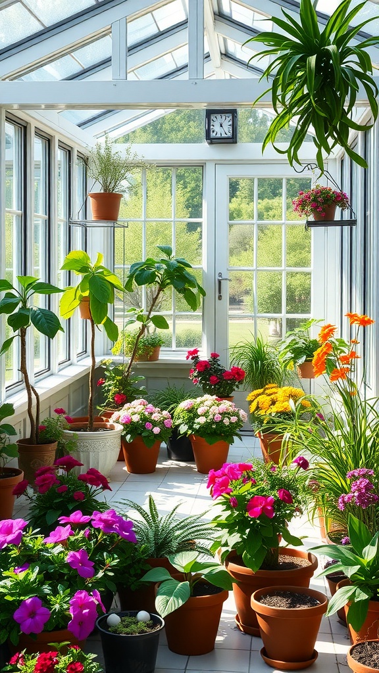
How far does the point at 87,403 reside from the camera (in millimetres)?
6816

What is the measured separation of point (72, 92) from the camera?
4.11 meters

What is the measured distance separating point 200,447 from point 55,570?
9.52 feet

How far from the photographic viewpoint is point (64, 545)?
268cm

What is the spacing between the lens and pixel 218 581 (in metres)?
2.69

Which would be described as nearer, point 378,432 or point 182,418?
point 378,432

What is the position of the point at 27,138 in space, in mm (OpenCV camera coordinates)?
(-1139, -1393, 5078)

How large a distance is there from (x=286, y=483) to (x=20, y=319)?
72.9 inches

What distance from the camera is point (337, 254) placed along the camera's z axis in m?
6.75

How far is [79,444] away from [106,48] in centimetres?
255

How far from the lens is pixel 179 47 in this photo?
485 cm

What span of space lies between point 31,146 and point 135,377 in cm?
211

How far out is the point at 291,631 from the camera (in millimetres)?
2553

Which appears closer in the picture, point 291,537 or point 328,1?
point 291,537

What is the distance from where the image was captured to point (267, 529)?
2.73 m

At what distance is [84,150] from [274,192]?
182cm

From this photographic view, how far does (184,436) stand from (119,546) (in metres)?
2.86

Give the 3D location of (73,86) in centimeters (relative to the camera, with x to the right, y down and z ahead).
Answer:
(-66, -142, 411)

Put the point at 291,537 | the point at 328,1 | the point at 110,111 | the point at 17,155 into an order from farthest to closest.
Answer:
the point at 110,111 > the point at 17,155 > the point at 328,1 > the point at 291,537

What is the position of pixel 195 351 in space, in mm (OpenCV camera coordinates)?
(54, 133, 6227)

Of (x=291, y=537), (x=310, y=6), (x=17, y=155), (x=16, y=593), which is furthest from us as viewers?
(x=17, y=155)

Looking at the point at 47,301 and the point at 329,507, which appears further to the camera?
the point at 47,301

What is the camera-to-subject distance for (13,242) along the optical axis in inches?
193
